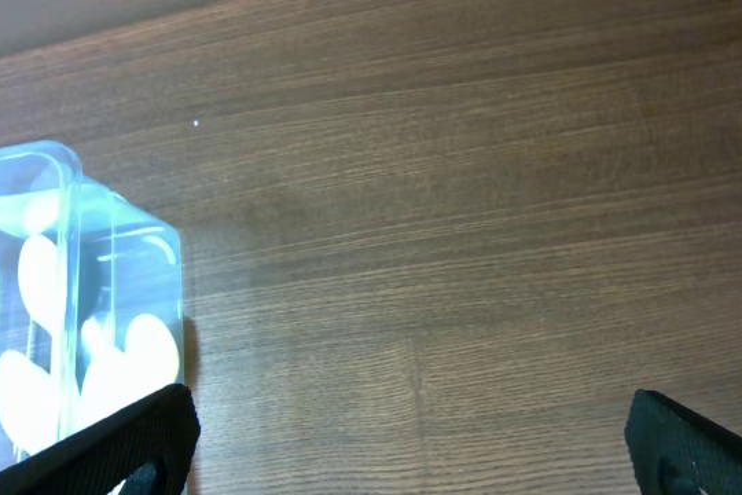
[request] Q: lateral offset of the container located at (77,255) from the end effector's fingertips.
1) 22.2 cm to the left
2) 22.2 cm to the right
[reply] 1) 22.2 cm to the left
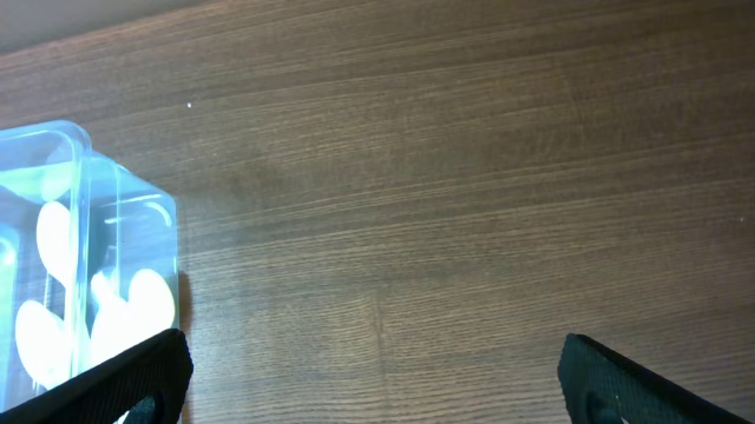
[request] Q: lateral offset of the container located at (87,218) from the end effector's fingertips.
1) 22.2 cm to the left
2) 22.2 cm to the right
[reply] 1) 22.2 cm to the left
